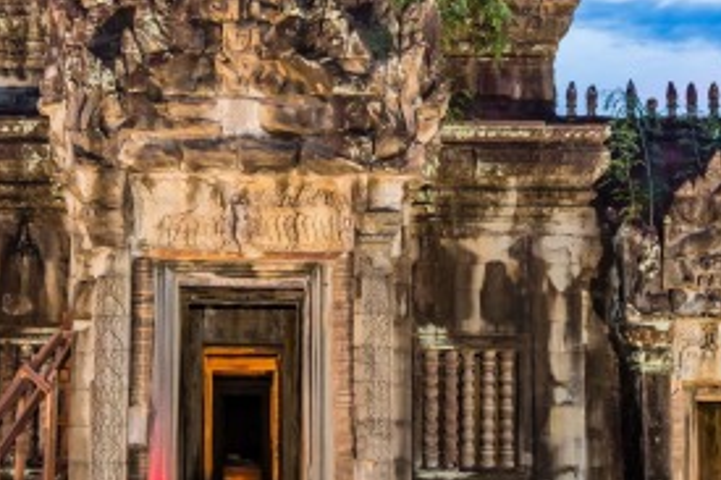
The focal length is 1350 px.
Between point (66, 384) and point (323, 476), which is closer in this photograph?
point (323, 476)

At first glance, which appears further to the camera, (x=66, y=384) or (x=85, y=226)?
(x=66, y=384)

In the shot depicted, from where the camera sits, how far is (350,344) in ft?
29.9

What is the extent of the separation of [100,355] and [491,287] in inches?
152

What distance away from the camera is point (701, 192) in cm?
1162

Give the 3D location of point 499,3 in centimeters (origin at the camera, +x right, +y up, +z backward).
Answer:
(123, 211, -1224)

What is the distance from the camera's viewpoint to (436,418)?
11.3 metres

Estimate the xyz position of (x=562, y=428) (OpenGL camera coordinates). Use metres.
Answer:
(1.66, -1.57, -11.43)

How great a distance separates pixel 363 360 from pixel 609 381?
3.34 m

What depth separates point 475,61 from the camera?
1254 cm

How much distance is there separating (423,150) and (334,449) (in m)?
2.10

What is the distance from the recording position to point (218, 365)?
17.1m

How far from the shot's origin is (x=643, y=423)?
451 inches

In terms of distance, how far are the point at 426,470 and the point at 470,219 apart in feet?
7.06

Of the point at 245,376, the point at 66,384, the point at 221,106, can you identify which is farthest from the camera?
the point at 245,376

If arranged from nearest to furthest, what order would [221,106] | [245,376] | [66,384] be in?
[221,106], [66,384], [245,376]

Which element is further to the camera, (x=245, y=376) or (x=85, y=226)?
(x=245, y=376)

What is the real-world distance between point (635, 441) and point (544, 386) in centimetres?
90

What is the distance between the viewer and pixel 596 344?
38.3 ft

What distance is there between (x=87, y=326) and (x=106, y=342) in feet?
0.83

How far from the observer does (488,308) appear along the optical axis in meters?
11.5

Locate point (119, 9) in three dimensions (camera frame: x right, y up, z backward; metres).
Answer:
(-1.68, 1.61, -9.32)

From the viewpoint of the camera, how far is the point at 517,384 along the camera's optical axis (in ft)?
37.6
